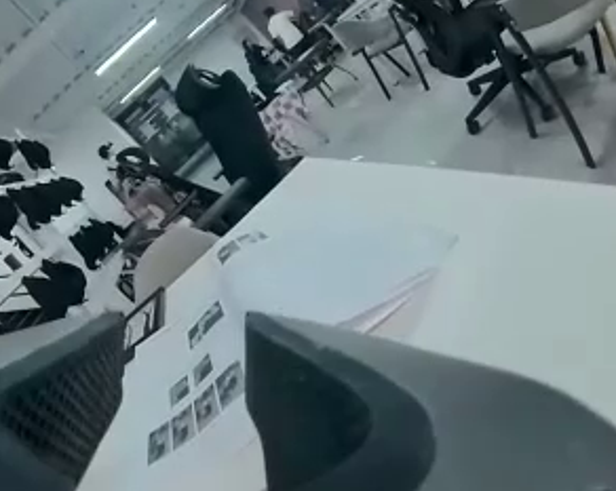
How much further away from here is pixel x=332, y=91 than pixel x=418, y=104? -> 66.0 inches.
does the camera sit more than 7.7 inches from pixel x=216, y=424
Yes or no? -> Yes.
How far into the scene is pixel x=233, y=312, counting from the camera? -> 14.0 inches.
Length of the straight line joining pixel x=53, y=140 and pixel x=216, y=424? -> 177.0 inches.
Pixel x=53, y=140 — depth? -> 121.2 inches.
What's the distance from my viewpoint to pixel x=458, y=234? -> 10.4 inches.
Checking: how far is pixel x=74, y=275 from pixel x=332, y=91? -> 145.2 inches.
